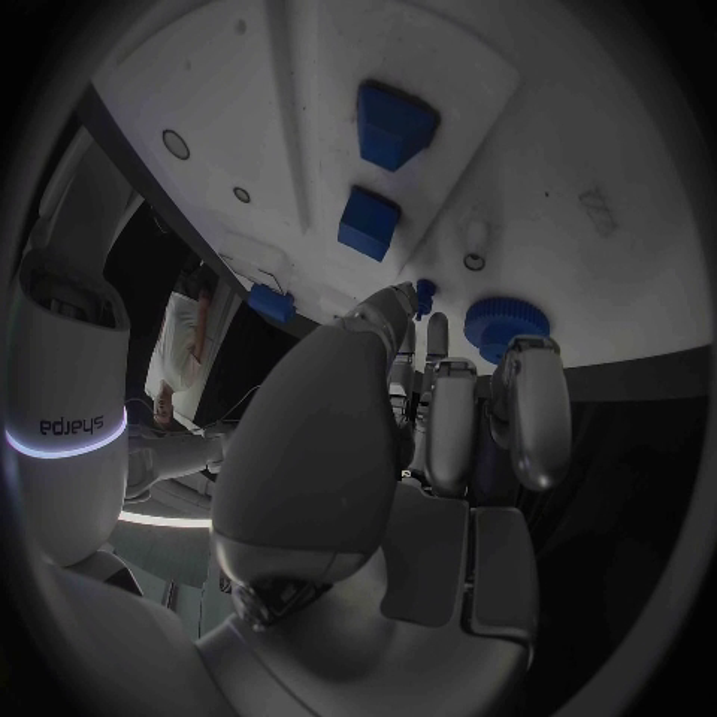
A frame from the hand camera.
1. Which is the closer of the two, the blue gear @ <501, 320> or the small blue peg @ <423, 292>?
blue gear
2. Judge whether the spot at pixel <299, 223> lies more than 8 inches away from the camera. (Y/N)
N
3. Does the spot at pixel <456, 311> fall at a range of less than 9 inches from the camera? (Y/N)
Y
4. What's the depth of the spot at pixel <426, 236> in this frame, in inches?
3.9
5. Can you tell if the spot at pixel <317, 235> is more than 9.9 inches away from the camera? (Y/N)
N
